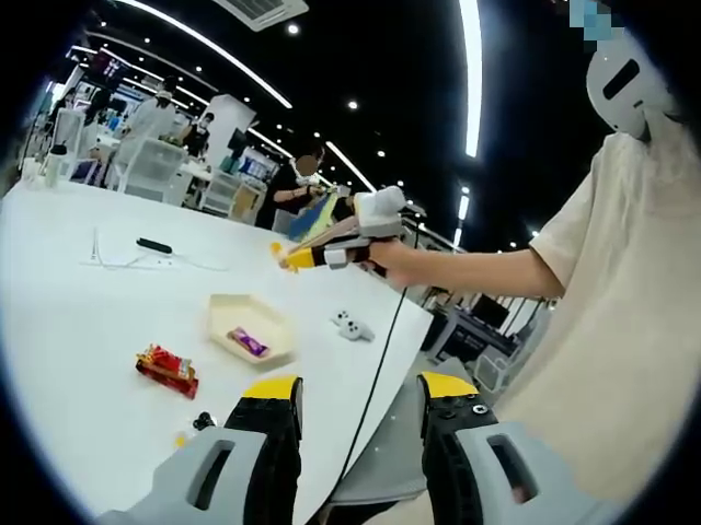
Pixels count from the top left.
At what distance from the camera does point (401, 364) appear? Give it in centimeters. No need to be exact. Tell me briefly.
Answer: The camera sees point (401, 364) at a depth of 68 centimeters.
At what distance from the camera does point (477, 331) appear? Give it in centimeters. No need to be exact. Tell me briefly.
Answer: The camera sees point (477, 331) at a depth of 268 centimeters.
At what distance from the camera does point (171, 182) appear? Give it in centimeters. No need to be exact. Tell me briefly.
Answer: The camera sees point (171, 182) at a depth of 131 centimeters.
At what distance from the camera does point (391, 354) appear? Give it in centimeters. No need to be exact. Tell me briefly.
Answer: The camera sees point (391, 354) at a depth of 71 centimeters.
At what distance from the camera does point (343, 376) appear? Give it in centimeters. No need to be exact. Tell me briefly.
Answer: The camera sees point (343, 376) at a depth of 48 centimeters.
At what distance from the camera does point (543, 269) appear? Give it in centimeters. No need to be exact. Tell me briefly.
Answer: The camera sees point (543, 269) at a depth of 28 centimeters.
